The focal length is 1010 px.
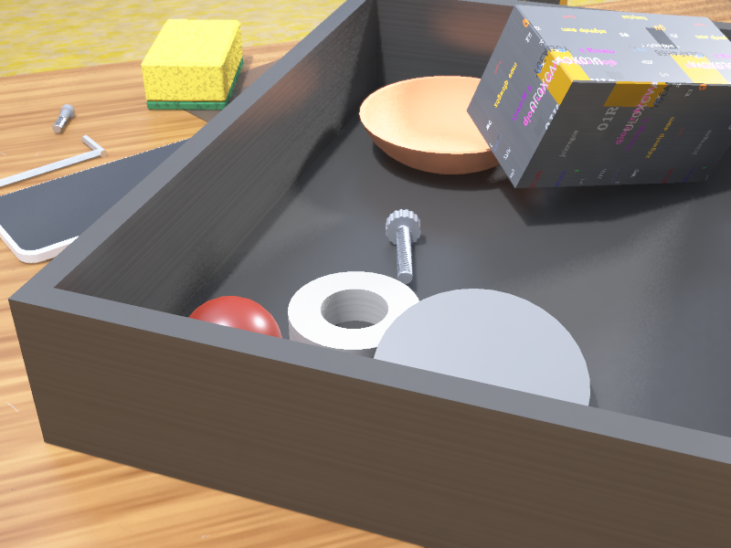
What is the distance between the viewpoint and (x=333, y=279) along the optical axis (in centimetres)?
49.1

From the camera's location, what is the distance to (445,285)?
0.519m

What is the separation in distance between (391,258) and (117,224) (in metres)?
0.162

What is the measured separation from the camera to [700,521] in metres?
0.327

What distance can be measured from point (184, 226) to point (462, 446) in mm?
203

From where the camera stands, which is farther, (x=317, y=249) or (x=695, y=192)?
(x=695, y=192)

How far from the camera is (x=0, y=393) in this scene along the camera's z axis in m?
0.457

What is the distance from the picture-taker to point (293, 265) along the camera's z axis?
53.6 cm

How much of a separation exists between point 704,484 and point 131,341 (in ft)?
0.679

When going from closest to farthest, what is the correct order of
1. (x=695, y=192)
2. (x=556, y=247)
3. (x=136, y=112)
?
(x=556, y=247), (x=695, y=192), (x=136, y=112)

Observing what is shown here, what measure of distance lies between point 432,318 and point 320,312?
55 millimetres

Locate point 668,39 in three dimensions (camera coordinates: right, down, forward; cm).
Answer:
(16.8, -13.0, 55.9)

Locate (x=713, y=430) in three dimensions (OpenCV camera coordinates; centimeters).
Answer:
(14.7, 6.6, 42.7)

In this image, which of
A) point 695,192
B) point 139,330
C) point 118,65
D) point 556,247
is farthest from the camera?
point 118,65

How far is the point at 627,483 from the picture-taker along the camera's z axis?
12.95 inches

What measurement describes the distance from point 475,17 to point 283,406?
38.9 centimetres

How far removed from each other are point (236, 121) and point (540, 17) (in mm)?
169

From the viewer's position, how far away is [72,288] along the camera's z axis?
0.406 m

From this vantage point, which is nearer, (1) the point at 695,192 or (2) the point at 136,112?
(1) the point at 695,192

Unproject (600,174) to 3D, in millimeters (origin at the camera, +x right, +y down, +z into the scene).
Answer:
(132, -55, 563)

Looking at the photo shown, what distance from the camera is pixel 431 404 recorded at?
340 millimetres

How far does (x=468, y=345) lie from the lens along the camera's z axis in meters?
0.437

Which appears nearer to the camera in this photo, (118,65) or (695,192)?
(695,192)
